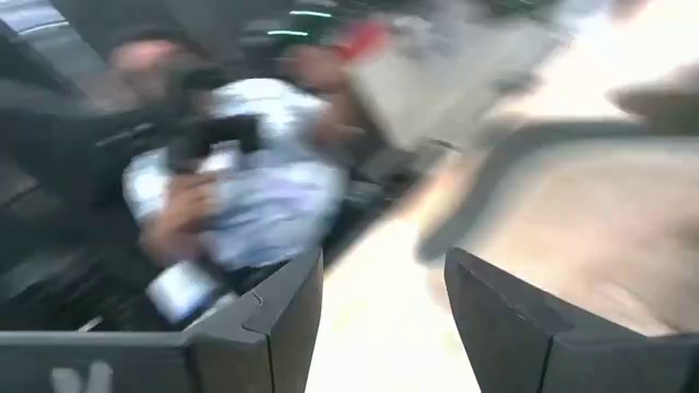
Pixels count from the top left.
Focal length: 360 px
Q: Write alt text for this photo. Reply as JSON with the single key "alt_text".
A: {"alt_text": "Motion-blurred view past two dark gripper jaws, with a person in a pale shirt on the left and a bright pale surface on the right"}
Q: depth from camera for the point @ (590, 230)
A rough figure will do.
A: approx. 26cm
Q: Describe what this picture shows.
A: A heavily blurred, tilted view past two dark gripper jaws shows a person in a pale bluish shirt on the left, dark shapes around them, and a bright pale area with a curved grey band on the right.
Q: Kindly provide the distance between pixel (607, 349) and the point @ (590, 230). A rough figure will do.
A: approx. 26cm
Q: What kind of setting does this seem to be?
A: Unclear, too blurred to tell
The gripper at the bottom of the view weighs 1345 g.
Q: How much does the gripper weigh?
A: 1345 g
